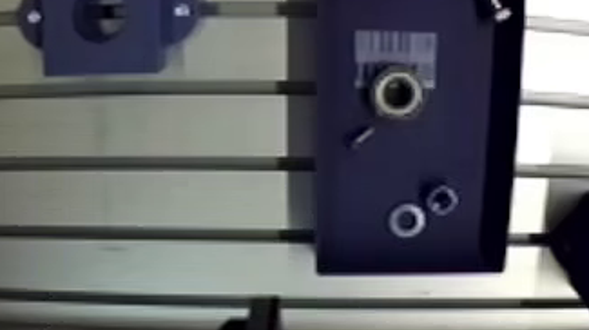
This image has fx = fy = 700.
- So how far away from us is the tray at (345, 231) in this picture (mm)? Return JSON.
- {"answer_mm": 460}
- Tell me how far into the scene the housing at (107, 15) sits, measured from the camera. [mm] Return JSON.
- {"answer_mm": 430}
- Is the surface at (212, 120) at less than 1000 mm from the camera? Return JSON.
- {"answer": true}
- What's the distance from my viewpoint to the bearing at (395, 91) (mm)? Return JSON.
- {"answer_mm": 433}
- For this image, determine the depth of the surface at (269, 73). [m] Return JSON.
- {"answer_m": 0.439}
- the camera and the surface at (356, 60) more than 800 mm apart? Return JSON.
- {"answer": false}
